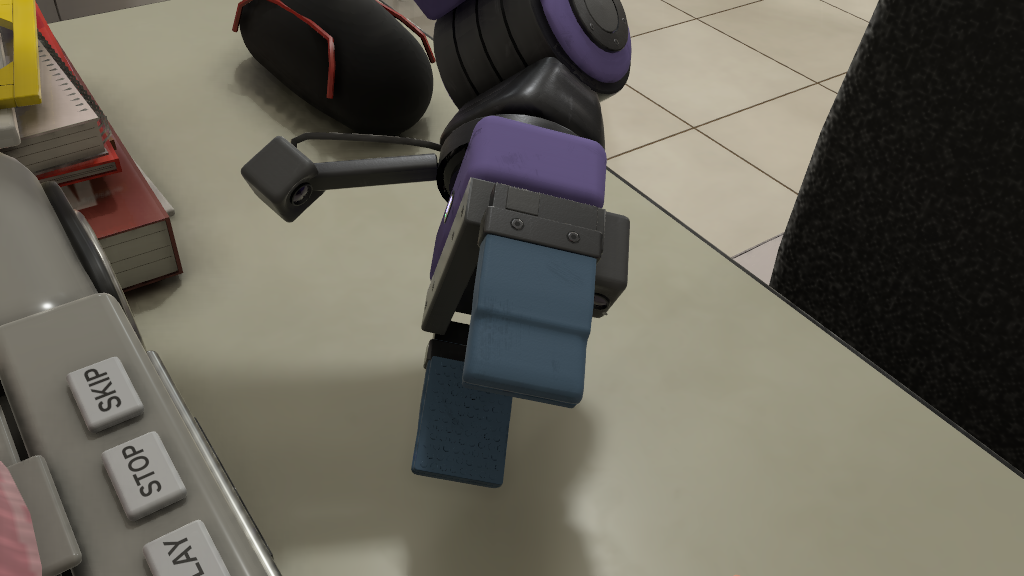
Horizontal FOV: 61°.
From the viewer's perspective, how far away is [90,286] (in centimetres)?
32.8

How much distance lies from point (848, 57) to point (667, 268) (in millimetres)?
2238

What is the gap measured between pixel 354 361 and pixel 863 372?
0.292 meters

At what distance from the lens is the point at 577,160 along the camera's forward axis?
0.334 m

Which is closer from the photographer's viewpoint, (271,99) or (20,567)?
(20,567)

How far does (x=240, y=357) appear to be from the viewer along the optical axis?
0.489 meters

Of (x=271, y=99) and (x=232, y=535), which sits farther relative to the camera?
(x=271, y=99)

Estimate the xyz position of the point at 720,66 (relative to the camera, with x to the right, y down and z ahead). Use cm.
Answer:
(58.0, -61.7, 243.8)

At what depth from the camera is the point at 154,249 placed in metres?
0.513

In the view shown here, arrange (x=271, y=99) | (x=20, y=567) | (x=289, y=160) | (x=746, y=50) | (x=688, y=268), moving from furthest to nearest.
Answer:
(x=746, y=50), (x=271, y=99), (x=688, y=268), (x=289, y=160), (x=20, y=567)

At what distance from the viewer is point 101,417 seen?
0.843ft

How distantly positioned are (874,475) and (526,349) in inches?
10.28

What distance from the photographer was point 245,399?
46.6cm

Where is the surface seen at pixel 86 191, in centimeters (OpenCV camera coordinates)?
(-25.2, -5.7, 51.8)

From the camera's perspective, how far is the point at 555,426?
46.4 cm

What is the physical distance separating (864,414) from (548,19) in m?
0.278

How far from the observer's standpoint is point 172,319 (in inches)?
20.04

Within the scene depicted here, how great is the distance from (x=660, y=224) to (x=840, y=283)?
141 mm

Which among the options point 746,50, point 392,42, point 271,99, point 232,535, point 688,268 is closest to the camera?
point 232,535

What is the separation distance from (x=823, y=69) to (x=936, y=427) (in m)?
2.194

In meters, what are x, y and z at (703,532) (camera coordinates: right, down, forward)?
(0.092, 0.117, 0.419)

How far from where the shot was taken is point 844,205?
0.607 metres

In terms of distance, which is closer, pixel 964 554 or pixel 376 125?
pixel 964 554
